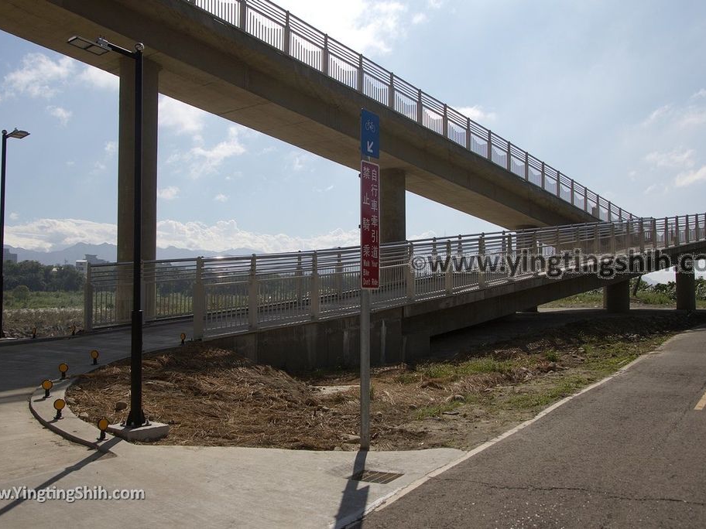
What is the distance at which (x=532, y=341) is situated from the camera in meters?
17.2

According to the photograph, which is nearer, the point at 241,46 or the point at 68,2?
the point at 68,2

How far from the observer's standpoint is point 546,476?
6236mm

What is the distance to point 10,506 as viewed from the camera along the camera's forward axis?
514 cm

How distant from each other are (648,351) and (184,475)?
13.0m

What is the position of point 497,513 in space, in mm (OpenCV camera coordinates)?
(1188, 2049, 5302)

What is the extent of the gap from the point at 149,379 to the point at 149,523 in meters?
5.13

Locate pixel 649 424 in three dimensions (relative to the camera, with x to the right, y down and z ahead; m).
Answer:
(3.83, 2.06, 8.34)

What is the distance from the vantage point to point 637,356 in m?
14.9

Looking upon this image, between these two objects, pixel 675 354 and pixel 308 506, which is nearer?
pixel 308 506

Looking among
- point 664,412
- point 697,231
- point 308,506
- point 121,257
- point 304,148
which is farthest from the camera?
point 697,231

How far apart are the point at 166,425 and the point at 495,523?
4.22m

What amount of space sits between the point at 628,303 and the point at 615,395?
19278mm

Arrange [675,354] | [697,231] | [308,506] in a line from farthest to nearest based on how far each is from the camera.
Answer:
[697,231] > [675,354] > [308,506]

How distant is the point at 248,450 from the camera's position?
7.25 metres

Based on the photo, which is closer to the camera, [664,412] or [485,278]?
[664,412]

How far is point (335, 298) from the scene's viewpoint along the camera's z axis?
15.1 meters

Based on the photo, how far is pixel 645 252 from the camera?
26221mm

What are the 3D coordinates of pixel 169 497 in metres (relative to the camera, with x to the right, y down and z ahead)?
(-1.59, 2.03, 5.55)

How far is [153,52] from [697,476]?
56.1ft

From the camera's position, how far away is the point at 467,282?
61.2ft

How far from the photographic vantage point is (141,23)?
17855mm

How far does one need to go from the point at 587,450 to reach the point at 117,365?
24.4ft
